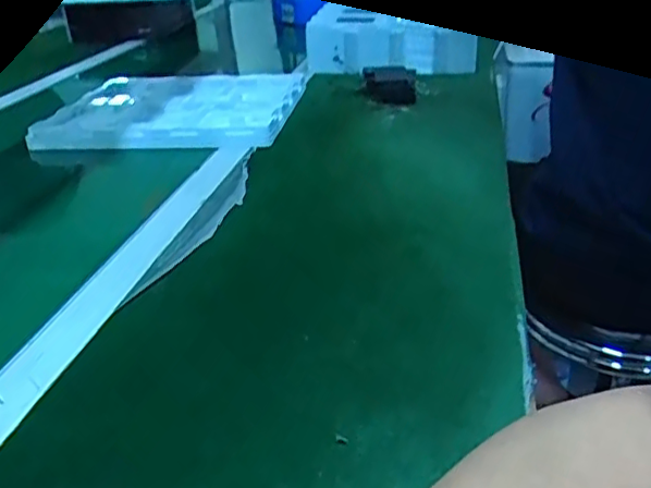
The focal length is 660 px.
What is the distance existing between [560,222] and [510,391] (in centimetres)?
55.6

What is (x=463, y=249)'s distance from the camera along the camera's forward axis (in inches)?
20.62

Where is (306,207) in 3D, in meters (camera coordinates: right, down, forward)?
(-0.018, -0.035, 0.639)

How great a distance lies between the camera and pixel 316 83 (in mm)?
1031

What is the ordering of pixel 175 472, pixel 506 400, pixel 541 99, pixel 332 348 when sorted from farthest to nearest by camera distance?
1. pixel 541 99
2. pixel 332 348
3. pixel 506 400
4. pixel 175 472

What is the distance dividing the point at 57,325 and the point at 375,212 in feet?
0.988

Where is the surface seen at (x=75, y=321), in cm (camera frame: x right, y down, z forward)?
(-18.3, 5.7, 48.5)

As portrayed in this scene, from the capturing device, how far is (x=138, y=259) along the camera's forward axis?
566mm

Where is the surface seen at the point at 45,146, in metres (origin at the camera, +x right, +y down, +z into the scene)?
(-0.355, -0.123, 0.840)

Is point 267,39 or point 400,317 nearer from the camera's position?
point 400,317

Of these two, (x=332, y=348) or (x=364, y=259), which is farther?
(x=364, y=259)

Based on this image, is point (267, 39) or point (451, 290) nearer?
point (451, 290)

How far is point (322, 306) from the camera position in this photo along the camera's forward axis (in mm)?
489

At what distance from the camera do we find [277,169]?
0.716m

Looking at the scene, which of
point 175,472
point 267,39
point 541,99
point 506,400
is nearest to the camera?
point 175,472

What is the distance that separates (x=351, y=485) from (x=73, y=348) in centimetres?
22.6

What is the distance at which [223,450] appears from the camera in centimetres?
37.5

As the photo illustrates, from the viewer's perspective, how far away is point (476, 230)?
56.3 cm

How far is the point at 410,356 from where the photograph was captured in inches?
17.09

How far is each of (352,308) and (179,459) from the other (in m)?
0.162

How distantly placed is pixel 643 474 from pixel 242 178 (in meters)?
0.531

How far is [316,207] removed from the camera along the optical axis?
0.638 meters

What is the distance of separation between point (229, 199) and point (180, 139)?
19.9 centimetres
